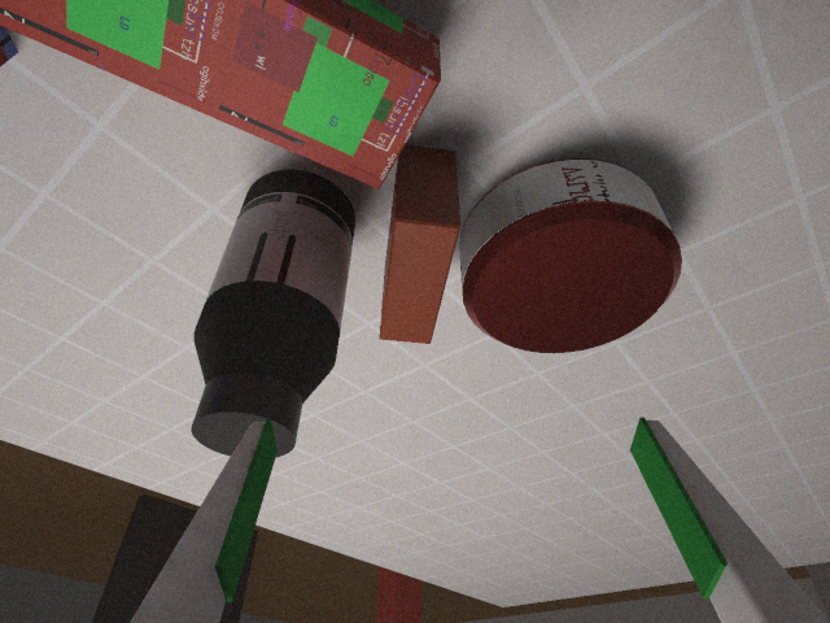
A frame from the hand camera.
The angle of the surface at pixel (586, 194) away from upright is 0°.
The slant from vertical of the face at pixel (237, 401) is 0°.
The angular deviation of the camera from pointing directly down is 49°.
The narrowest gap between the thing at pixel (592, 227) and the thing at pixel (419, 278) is 1 cm.
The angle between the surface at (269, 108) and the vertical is 90°.
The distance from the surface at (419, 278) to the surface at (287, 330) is 5 cm.
